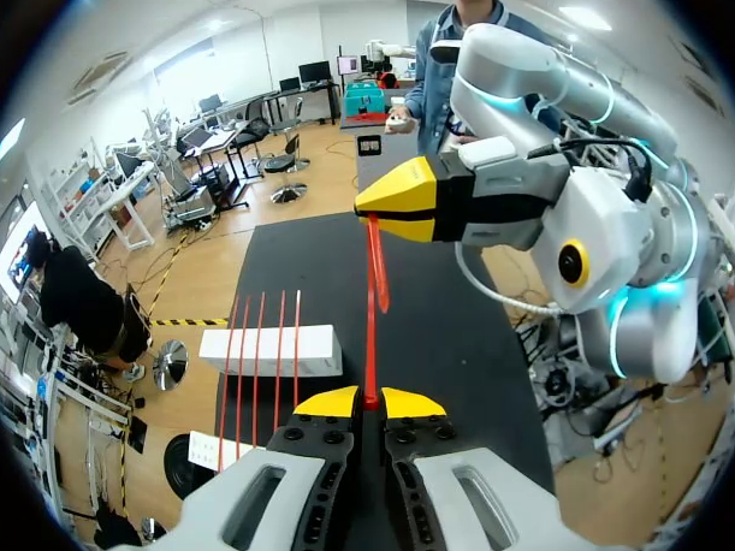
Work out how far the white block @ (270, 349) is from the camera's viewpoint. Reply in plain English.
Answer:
The white block @ (270, 349) is at a depth of 41 cm.
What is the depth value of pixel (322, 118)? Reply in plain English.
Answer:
Looking through the camera, pixel (322, 118) is about 403 cm away.
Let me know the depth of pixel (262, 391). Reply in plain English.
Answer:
The distance between the lens and pixel (262, 391) is 46 cm.
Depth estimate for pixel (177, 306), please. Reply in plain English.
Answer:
From where the picture was taken, pixel (177, 306) is about 160 cm away.
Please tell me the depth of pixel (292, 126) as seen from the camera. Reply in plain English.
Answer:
From the viewpoint of this photo, pixel (292, 126) is 226 cm away.
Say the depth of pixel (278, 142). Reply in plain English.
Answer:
The picture puts pixel (278, 142) at a depth of 351 cm.
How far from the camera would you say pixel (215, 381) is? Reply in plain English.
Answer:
In this image, the depth of pixel (215, 381) is roughly 123 cm.
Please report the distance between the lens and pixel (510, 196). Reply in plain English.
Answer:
The picture puts pixel (510, 196) at a depth of 13 cm.
